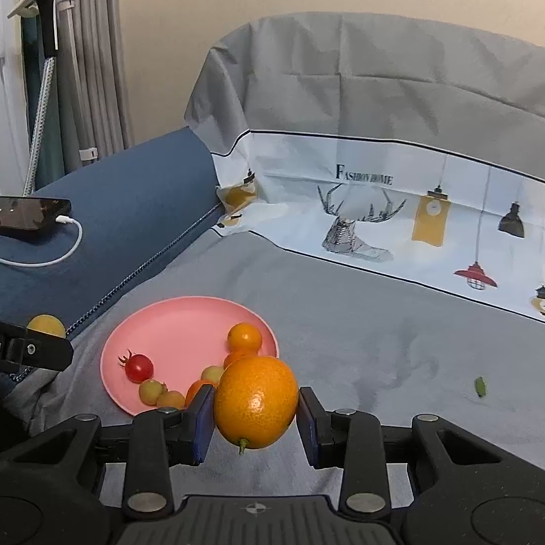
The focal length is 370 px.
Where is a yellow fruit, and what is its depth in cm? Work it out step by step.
Position in the image: (256, 397)
Edges: (255, 356), (255, 448)
Size in pixels = 448 - 356 = 92 px
Physical size ~ 3.4 cm
Distance from the camera = focal length * physical size / size in pixels = 370 * 3.4 / 92 = 13.7 cm
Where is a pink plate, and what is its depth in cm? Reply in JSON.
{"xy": [182, 334], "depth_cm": 44.5}
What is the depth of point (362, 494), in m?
0.061
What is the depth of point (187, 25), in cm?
77.8
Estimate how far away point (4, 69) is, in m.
0.739
